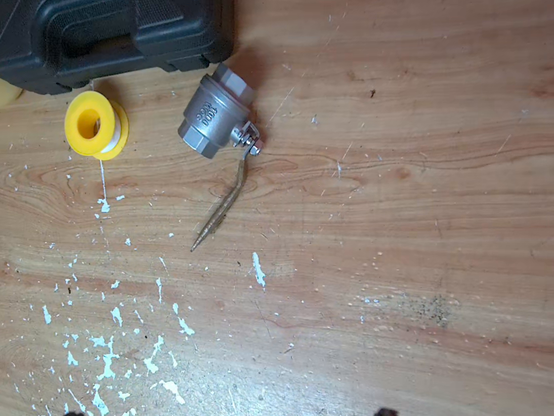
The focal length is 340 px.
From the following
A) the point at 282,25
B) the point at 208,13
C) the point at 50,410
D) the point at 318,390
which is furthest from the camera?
the point at 50,410

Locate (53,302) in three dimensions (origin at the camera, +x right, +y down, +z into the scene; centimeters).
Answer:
(-25.1, 9.8, 34.5)

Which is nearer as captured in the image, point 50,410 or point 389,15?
point 389,15

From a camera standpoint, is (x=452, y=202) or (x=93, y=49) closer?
(x=452, y=202)

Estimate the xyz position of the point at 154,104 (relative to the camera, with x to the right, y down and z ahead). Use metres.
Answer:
(-0.122, -0.095, 0.329)

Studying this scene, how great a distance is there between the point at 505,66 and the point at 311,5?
0.485 ft

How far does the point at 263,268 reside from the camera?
29.9 centimetres

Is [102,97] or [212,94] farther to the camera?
[102,97]

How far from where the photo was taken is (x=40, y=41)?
28.7cm

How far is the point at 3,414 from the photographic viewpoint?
1.165 feet

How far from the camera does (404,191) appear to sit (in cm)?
27.9

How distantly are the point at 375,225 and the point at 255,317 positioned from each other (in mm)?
124

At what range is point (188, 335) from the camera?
310 millimetres

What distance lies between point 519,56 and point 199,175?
0.824 ft

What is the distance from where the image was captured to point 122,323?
1.068 feet

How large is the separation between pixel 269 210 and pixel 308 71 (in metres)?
0.11

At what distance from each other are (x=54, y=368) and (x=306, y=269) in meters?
0.30

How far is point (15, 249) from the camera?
0.36 meters

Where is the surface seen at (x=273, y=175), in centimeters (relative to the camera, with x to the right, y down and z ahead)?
(-0.5, -2.5, 30.1)

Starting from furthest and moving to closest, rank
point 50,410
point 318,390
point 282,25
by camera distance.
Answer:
1. point 50,410
2. point 282,25
3. point 318,390

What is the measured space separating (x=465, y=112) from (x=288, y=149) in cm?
12.9

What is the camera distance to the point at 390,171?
28.2cm

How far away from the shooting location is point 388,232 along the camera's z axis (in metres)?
0.28
